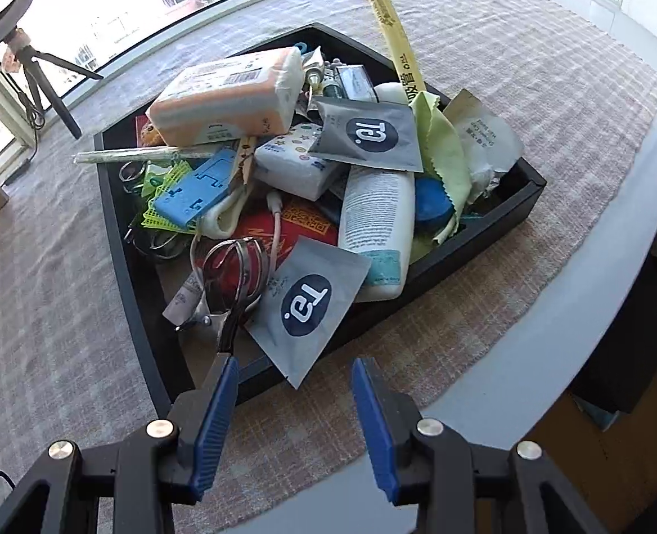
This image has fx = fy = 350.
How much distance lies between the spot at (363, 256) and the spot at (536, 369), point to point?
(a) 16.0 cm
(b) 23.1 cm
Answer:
(a) 16.0 cm
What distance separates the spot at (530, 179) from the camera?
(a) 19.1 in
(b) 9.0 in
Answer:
(b) 9.0 in
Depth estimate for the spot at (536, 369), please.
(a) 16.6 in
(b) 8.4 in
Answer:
(b) 8.4 in
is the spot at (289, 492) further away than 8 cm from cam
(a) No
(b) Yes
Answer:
(b) Yes
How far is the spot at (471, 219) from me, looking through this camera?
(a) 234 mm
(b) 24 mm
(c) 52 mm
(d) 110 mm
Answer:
(a) 234 mm
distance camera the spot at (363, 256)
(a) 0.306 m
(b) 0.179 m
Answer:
(b) 0.179 m
